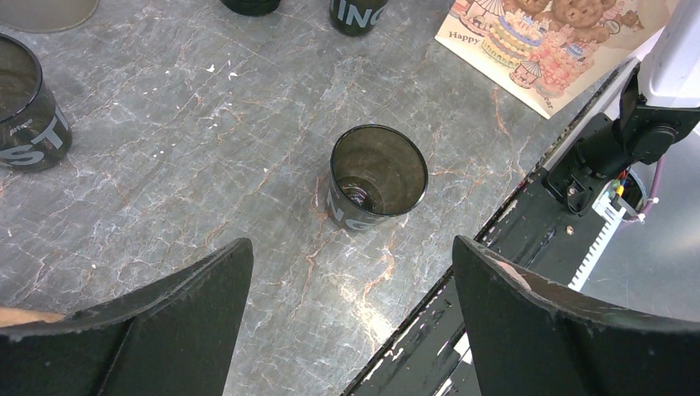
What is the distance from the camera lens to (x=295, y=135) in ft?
1.332

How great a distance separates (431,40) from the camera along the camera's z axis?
527mm

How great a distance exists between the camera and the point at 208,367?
10.2 cm

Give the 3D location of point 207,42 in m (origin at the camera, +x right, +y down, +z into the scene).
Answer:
(-0.176, -0.187, 0.422)

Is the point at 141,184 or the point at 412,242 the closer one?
the point at 141,184

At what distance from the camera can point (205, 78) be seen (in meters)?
0.402

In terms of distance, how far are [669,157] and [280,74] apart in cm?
62.4

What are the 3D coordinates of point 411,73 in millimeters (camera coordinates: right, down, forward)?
(77, -174, 491)

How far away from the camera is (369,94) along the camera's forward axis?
457 mm

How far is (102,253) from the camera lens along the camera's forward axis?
31.1 centimetres

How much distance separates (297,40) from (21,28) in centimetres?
28.5

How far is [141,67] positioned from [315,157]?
8.43 inches

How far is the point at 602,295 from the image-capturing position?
433 millimetres

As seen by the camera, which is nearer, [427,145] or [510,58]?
[427,145]

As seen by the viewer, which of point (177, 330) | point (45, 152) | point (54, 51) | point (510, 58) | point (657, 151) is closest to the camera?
point (177, 330)

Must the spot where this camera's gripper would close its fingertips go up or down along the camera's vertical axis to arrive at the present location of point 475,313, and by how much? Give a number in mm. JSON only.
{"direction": "down", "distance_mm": 20}

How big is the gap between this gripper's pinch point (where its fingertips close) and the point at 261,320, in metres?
0.216

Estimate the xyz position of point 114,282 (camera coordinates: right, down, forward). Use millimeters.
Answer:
(-209, 72, 305)

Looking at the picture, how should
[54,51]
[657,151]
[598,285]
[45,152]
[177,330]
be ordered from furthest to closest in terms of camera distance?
1. [598,285]
2. [657,151]
3. [54,51]
4. [45,152]
5. [177,330]

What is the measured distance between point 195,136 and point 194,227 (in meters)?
0.100

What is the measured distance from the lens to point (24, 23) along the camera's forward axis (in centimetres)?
35.9

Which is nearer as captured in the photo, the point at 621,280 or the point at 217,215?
the point at 217,215

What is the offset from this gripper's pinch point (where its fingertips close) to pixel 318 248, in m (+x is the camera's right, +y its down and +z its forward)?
(-0.036, 0.032, 0.215)

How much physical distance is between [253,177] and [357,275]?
14.8cm

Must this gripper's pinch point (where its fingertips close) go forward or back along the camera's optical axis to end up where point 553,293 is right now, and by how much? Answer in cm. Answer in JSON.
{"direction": "back", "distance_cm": 6.3}

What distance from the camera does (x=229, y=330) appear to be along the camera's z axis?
0.119 m

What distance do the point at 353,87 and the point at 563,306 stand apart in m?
0.415
